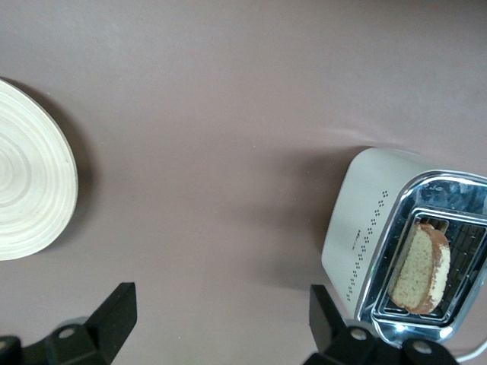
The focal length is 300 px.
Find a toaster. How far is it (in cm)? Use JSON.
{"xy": [393, 190], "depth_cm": 35.8}
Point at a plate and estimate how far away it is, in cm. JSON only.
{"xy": [38, 166], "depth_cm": 46.2}
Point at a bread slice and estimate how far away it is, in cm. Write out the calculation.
Position in the image: (416, 289)
Edge pixels: (408, 311), (438, 230)
Size in pixels = √((438 - 408)² + (311 - 230)²) = 86 px
True size ≈ 10.0 cm
Depth = focal length × true size / size in pixels = 300 × 10.0 / 86 = 34.9 cm
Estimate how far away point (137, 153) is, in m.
0.483
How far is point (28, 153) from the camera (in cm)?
45.8
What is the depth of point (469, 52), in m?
0.467
